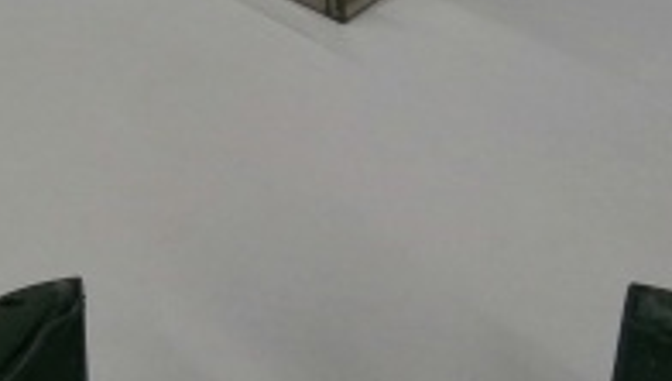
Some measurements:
### For the spot at 313,362 and the spot at 231,8, whose distance to the camera is larger?
spot at 231,8

### Estimate the camera's range to the spot at 378,235. (Unit: cm)
18.2

### Which sits closer to the camera, the spot at 166,46 or the spot at 138,375, in this frame?
spot at 138,375

### Camera-wise, the spot at 564,22 or the spot at 286,200, which is closer?
spot at 286,200

